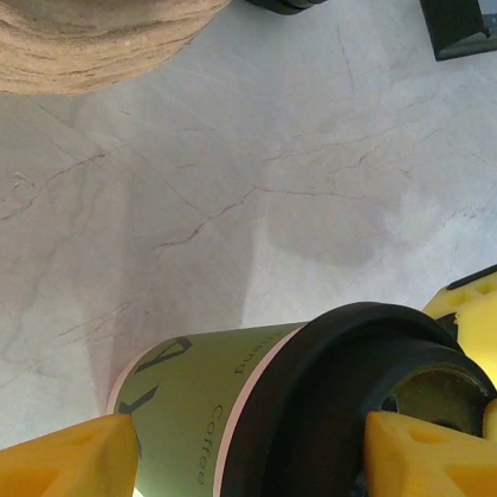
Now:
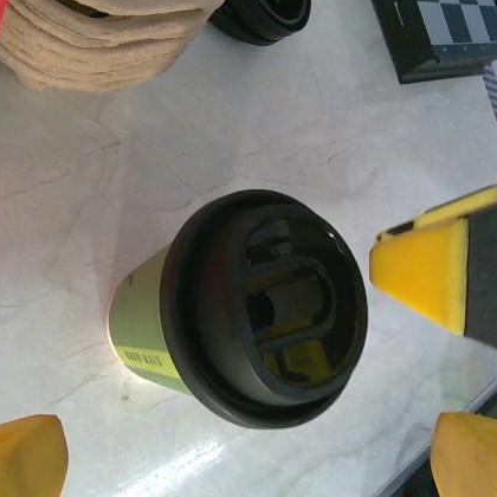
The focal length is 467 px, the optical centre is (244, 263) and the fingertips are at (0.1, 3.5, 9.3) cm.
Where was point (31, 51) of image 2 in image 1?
out of view
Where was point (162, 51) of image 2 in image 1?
[173, 36]
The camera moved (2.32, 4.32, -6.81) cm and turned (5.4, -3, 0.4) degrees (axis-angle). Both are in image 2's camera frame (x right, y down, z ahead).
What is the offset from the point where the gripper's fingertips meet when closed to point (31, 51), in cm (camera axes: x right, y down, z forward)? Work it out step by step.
Match in image 1: out of view, so can't triangulate
Estimated depth ≈ 18.6 cm
Right of the camera = (x - centre x) * depth / focal length = (31 - 244) * 18.6 / 467 = -8.5 cm
Down from the camera = (y - centre y) * depth / focal length = (51 - 263) * 18.6 / 467 = -8.4 cm
From the fingertips = (right, down, depth) - fingertips = (-8.5, -8.4, 18.6) - (0.1, 3.5, 9.3) = (-8.6, -11.9, 9.3) cm
Between the fingers? no
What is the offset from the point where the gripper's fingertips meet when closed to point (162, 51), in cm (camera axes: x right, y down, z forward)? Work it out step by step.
Match in image 1: (173, 36)
Lens distortion: small
With the camera's turn undone = (173, 36) rotated by (-5.4, 3, -0.4) degrees = (199, 90)
Disparity in y = 90 - 51 = 39 px
Pixels from centre = 90 - 263 = -173 px
Depth = (focal length * move down - pixels from centre * move ahead) / disparity = (467 * 4.32 - (-173) * (-6.81)) / 39 = (2017.44 - 1178.13) / 39 = 839.31 / 39 = 21.5 cm
Right of the camera = (x - centre x) * depth / focal length = (162 - 244) * 21.5 / 467 = -3.8 cm
Down from the camera = (y - centre y) * depth / focal length = (51 - 263) * 21.5 / 467 = -9.8 cm
From the fingertips = (right, down, depth) - fingertips = (-3.8, -9.8, 21.5) - (0.1, 3.5, 9.3) = (-3.9, -13.3, 12.2) cm
Between the fingers? no
